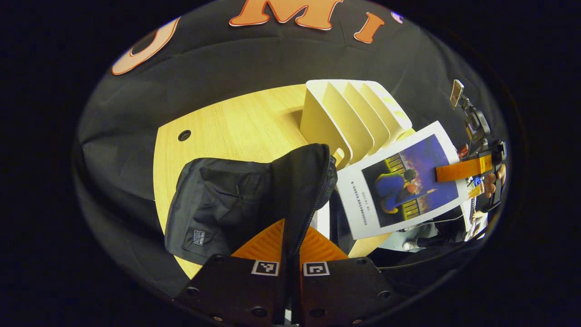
proximity winner the surface at x=382, y=128 vs the surface at x=198, y=112 ... surface at x=382, y=128
camera depth of the surface at x=263, y=249 (cm) ... 8
nearer of the surface at x=198, y=218 and the surface at x=317, y=105 ... surface at x=198, y=218
nearer of the surface at x=390, y=246 and the surface at x=236, y=94 ... surface at x=236, y=94
d(the surface at x=198, y=218, the surface at x=317, y=105) (cm) ... 41
3D dist the surface at x=382, y=128 to the surface at x=263, y=249 (cm) ... 44
